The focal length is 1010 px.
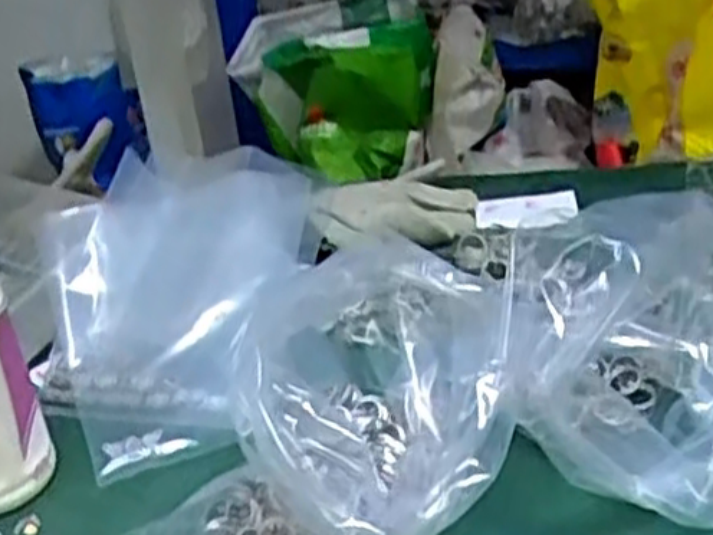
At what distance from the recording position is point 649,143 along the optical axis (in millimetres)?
1689

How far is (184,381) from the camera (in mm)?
591

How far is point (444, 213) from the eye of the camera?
2.425 ft

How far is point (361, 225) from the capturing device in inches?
27.28

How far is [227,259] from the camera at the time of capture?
2.168ft

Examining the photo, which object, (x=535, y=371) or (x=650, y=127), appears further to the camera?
(x=650, y=127)

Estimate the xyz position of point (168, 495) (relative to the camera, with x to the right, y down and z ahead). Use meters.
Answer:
(-0.096, 0.117, 0.518)

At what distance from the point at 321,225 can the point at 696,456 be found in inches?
12.41

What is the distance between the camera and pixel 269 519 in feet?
1.507

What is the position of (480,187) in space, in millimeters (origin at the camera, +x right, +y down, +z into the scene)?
(95, -61, 771)

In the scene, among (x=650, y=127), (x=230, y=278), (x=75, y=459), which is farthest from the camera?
(x=650, y=127)

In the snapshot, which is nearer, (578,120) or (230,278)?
(230,278)

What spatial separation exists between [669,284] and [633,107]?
118.7 cm

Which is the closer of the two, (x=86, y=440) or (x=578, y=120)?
(x=86, y=440)

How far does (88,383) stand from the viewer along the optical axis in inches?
23.71

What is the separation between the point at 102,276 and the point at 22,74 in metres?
1.606

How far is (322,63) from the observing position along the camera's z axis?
160.4 cm

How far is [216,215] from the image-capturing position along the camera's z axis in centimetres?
66.7

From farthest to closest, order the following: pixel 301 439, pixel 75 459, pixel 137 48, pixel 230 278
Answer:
1. pixel 137 48
2. pixel 230 278
3. pixel 75 459
4. pixel 301 439

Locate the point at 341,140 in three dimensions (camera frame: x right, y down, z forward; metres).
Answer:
(-0.025, -0.211, 1.680)

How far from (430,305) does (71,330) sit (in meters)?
0.243

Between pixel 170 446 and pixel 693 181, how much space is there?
453 millimetres
